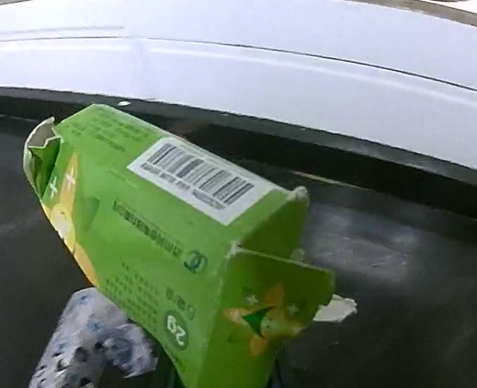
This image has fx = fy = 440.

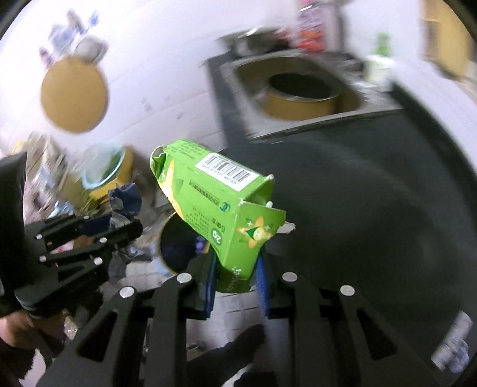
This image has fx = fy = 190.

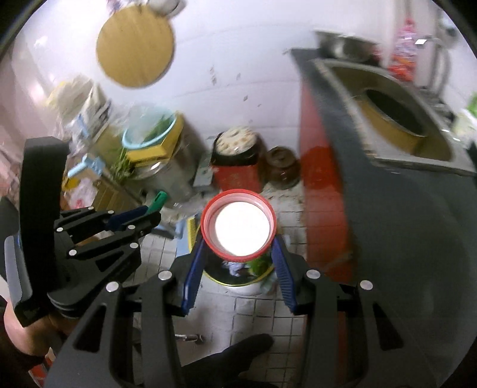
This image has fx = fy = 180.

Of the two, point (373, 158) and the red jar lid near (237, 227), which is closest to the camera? the red jar lid near (237, 227)
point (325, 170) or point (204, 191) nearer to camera point (325, 170)
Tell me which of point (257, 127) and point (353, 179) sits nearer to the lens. point (353, 179)
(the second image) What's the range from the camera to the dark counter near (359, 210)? approximately 0.239 m
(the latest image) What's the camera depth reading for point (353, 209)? approximately 0.200 m
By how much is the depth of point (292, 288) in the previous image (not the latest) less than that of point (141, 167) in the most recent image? 0.824 m
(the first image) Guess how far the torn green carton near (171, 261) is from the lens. approximately 0.099 m
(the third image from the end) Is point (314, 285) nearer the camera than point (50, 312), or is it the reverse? point (314, 285)
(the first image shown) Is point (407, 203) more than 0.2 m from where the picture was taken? yes
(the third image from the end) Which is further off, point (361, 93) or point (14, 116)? point (14, 116)
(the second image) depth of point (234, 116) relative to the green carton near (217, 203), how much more approximately 0.314 m
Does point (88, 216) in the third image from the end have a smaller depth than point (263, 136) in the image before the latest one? yes
